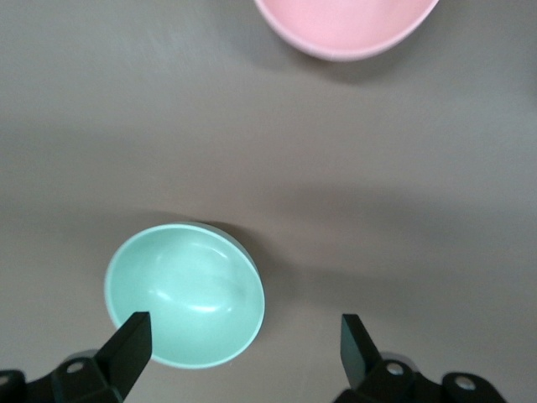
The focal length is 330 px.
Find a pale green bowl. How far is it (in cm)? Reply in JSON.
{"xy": [183, 272], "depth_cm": 31.5}
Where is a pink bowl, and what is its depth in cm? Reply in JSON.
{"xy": [331, 29], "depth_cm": 25.1}
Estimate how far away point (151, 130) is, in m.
0.291
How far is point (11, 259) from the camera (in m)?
0.332
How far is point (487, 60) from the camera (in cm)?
26.2
